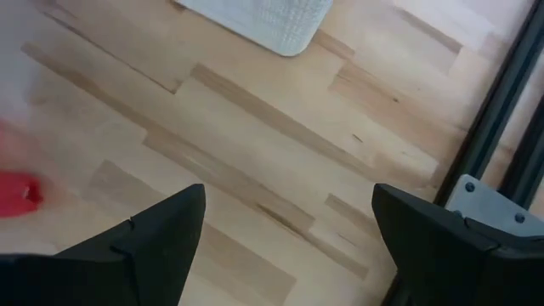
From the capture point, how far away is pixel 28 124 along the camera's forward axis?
0.867ft

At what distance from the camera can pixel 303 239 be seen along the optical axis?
26.7 cm

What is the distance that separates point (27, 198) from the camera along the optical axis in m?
0.233

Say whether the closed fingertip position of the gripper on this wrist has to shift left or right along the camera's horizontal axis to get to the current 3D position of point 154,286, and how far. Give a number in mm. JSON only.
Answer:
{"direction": "left", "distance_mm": 40}

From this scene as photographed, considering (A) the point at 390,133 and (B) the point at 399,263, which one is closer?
(B) the point at 399,263

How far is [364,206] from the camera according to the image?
0.274 m

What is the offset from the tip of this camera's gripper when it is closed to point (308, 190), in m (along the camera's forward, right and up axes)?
(0.164, 0.027, -0.018)

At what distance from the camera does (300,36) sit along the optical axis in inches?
9.66

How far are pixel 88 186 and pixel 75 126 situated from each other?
61mm

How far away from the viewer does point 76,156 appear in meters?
0.263

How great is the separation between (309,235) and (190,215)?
0.198 meters

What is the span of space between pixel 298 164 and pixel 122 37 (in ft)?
0.726

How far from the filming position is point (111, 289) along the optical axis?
0.172ft

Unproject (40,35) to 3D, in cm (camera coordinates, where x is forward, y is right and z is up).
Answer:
(27.6, -23.3, 12.0)

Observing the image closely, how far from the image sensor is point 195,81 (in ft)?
0.918

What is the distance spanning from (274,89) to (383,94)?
0.115 m

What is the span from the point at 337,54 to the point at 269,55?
0.072 metres

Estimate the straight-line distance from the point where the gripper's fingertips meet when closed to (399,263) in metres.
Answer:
0.041

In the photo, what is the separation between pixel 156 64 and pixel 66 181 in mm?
142

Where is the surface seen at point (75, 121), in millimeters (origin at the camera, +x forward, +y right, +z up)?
(267, -191, 31)

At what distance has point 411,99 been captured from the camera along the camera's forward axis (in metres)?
0.292

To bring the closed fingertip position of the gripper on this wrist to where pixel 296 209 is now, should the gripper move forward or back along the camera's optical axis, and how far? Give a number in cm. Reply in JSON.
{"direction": "forward", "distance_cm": 16.0}

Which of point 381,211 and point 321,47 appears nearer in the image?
point 381,211

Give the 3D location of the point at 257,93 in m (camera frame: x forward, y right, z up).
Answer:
(0.282, -0.013, 0.061)
